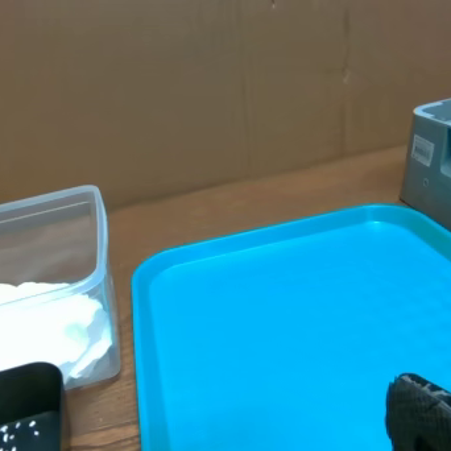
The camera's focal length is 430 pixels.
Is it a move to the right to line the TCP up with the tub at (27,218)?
No.
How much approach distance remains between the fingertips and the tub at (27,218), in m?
0.32
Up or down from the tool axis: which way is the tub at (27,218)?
down
